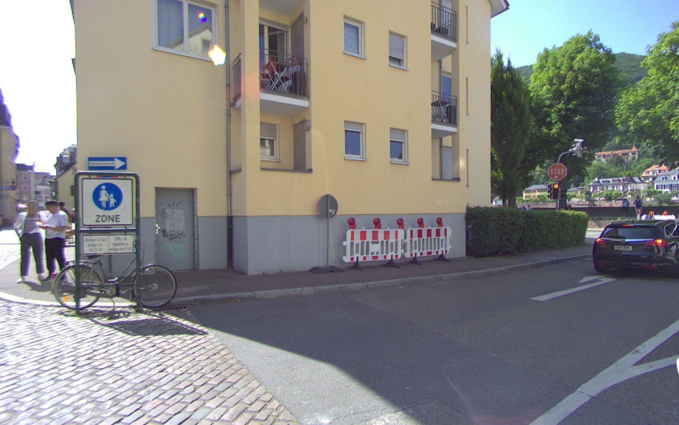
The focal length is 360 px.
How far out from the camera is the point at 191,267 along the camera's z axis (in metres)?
9.25

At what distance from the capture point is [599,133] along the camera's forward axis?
32.8 metres

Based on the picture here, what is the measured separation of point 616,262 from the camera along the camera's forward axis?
917 cm

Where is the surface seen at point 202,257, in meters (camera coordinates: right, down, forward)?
(-3.48, 1.10, 9.21)

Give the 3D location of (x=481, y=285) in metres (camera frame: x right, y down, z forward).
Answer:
(3.15, 1.56, 7.99)

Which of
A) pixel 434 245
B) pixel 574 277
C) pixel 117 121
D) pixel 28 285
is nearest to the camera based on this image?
pixel 28 285

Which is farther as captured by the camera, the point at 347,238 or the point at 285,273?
the point at 347,238

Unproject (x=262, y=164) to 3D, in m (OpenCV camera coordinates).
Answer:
(-2.14, -1.27, 10.07)

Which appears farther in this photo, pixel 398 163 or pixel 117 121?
pixel 398 163

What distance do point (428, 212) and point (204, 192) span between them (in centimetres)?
687

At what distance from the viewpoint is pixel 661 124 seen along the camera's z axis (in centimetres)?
2702

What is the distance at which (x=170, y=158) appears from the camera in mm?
8814

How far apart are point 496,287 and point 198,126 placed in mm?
7949

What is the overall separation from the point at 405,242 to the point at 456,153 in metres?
3.91

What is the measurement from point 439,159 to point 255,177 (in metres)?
7.81

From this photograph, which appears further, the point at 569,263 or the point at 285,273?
the point at 569,263

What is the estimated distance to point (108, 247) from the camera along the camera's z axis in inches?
237

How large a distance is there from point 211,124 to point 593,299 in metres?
9.16

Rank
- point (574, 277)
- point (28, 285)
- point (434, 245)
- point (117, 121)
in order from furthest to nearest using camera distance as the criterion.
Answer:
point (434, 245), point (574, 277), point (117, 121), point (28, 285)

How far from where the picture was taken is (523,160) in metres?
43.7

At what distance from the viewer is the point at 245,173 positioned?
8484 millimetres

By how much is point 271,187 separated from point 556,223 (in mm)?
13093

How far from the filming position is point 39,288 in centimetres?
709
